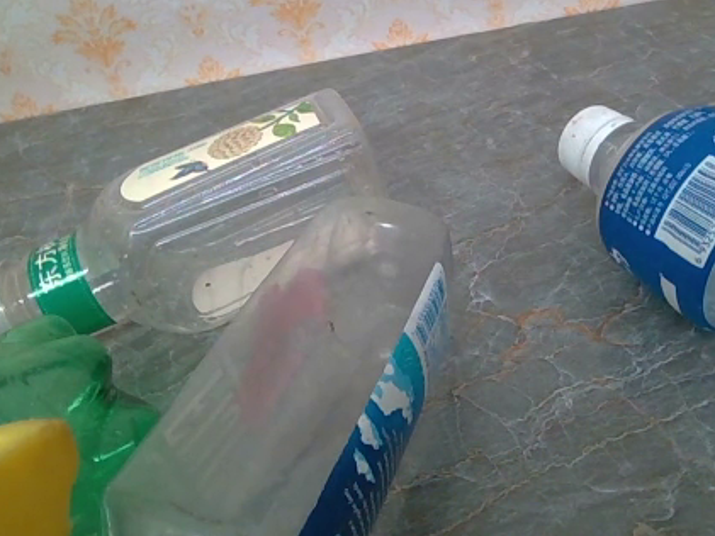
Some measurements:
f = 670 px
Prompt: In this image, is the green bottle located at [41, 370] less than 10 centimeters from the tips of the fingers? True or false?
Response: False.

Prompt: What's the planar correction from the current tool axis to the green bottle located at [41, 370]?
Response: 9.9 centimeters left, 4.4 centimeters down.

